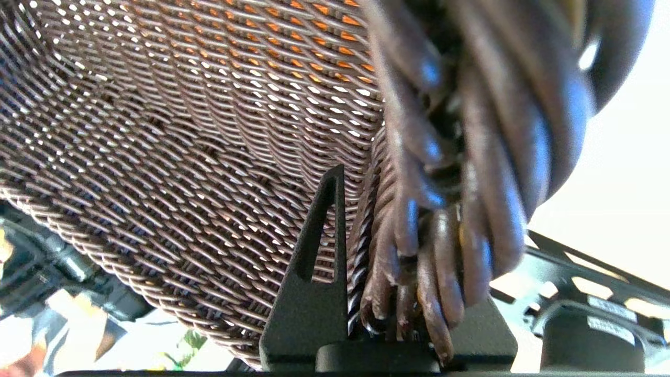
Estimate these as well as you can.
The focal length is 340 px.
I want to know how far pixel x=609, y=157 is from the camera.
30.5 cm
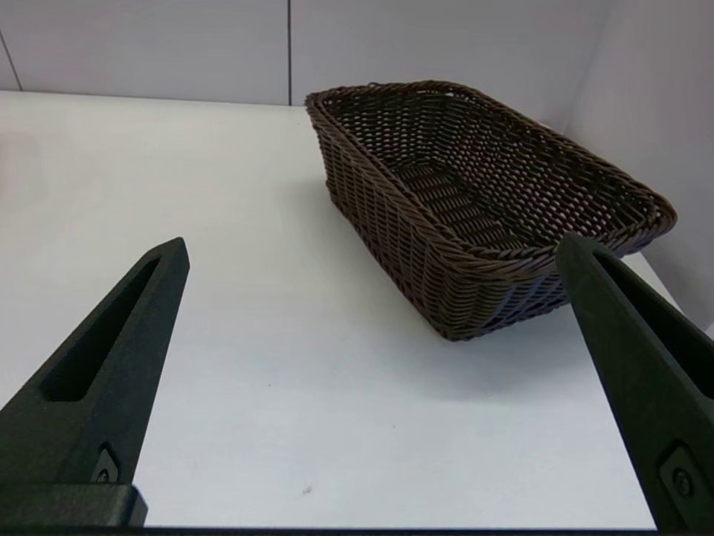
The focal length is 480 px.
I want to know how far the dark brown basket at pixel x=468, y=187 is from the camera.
54.5 cm
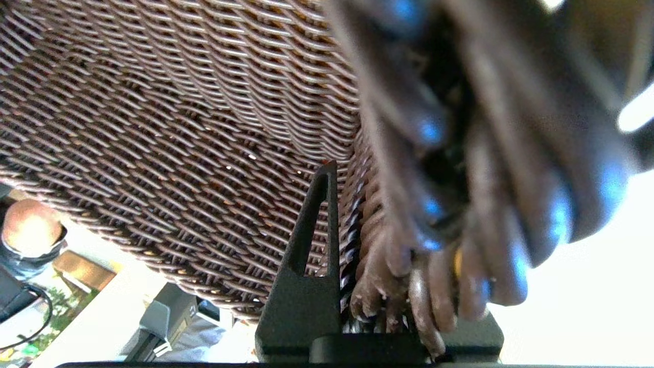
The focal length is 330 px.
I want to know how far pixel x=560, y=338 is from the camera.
38.2 cm
